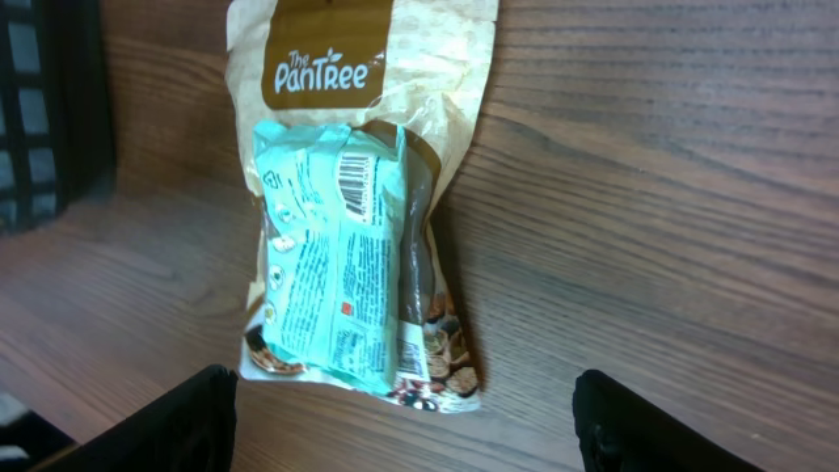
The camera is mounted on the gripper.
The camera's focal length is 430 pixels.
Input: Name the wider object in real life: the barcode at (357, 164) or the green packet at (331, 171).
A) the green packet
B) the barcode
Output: A
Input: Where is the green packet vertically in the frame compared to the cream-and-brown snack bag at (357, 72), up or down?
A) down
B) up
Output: A
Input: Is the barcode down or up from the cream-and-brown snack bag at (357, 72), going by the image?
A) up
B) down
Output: B
